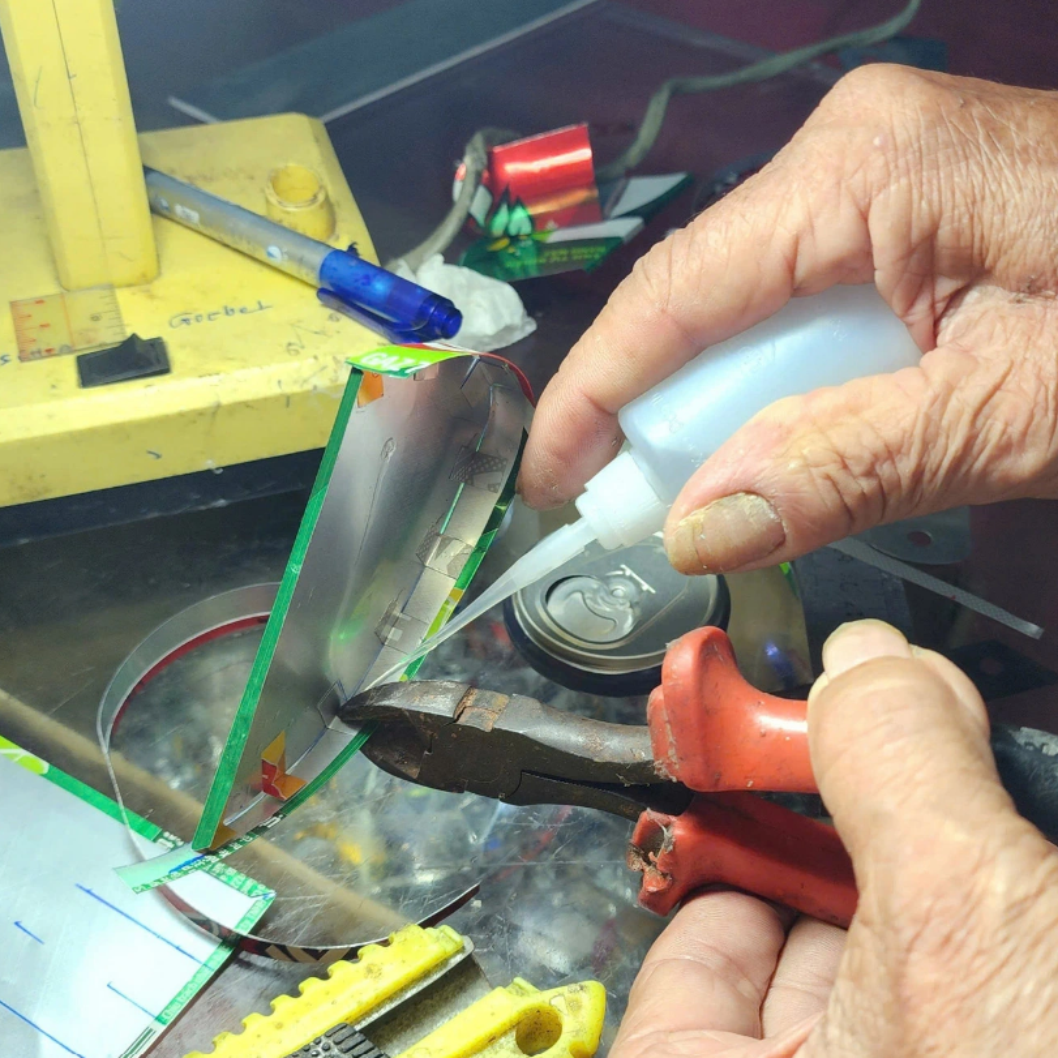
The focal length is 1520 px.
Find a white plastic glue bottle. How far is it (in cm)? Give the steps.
Pixel: (710, 418)
Edge pixels: (414, 655), (879, 296)
Size in the image = √((879 − 414)² + (655 − 296)²) = 587 px
Real size ≈ 13.0 cm
Distance = focal length × real size / size in the image = 1520 × 13.0 / 587 = 33.7 cm
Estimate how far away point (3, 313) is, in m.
0.40
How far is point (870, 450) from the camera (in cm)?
31.6
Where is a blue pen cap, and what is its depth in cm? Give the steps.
Pixel: (390, 296)
Edge pixels: (322, 262), (459, 329)
Size in the image = √((459 − 322)² + (329 − 262)²) = 153 px
Real size ≈ 4.2 cm
Distance = focal length × real size / size in the image = 1520 × 4.2 / 153 = 41.7 cm
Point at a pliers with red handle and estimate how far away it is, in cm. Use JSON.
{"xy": [770, 749], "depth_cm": 32.4}
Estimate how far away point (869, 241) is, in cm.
33.5
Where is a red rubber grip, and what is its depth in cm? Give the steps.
Pixel: (744, 856)
Edge pixels: (630, 842), (853, 873)
Size in the image = √((853 − 630)² + (873 − 842)²) = 225 px
Real size ≈ 5.1 cm
Distance = focal length × real size / size in the image = 1520 × 5.1 / 225 = 34.5 cm
